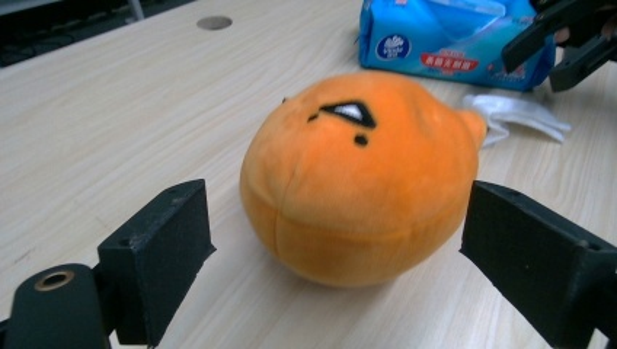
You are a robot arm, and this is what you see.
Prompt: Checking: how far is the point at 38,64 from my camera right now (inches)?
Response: Roughly 14.1 inches from the viewpoint.

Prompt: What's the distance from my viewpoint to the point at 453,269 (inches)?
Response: Roughly 8.2 inches.

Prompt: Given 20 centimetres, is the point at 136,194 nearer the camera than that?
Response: No.

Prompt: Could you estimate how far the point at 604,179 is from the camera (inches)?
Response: About 10.5 inches from the camera.

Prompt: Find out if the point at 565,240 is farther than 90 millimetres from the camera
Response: No.

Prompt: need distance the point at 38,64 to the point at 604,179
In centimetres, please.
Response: Roughly 58.3 centimetres.

